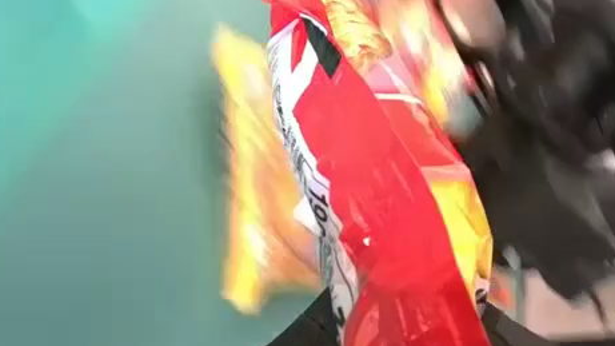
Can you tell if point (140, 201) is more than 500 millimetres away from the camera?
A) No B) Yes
A)
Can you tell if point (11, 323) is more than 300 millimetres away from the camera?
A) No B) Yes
A)
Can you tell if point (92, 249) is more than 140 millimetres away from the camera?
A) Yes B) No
A)
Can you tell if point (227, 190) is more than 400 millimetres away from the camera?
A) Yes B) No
B)
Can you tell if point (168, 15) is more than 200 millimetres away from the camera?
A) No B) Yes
B)
